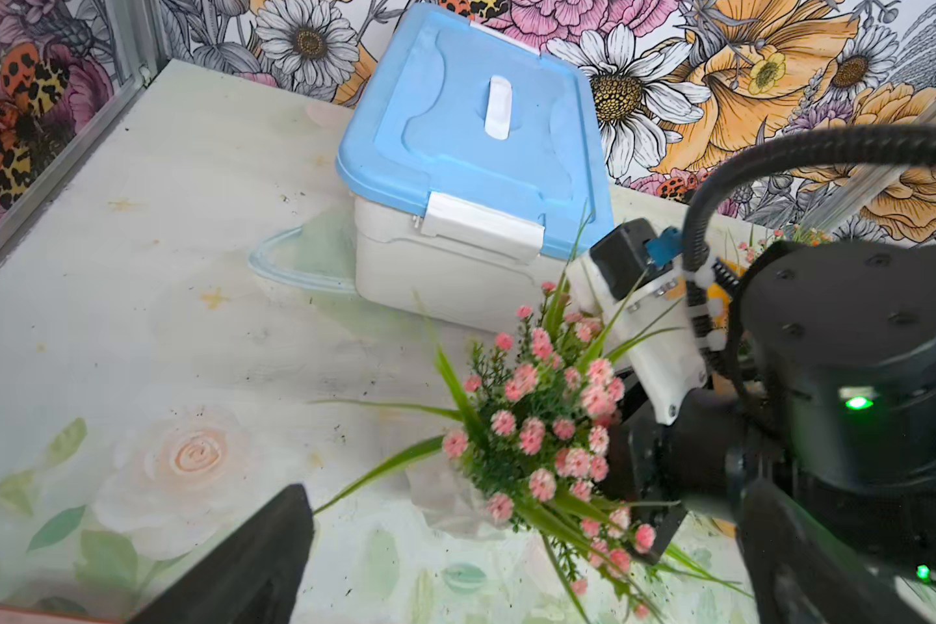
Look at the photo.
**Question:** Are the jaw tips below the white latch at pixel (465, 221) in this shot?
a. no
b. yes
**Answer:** b.

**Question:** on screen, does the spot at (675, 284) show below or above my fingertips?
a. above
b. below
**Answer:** a.

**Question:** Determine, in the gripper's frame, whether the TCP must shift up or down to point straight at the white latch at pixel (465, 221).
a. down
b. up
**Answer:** a.

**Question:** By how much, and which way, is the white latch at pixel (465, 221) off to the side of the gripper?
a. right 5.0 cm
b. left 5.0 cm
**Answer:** b.

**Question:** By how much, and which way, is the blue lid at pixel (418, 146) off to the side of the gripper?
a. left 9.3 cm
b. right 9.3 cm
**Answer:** a.

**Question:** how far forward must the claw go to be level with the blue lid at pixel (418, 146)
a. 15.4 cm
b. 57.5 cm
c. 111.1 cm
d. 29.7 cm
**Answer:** d.

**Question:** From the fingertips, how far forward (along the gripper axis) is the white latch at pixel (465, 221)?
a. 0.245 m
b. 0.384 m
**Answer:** a.

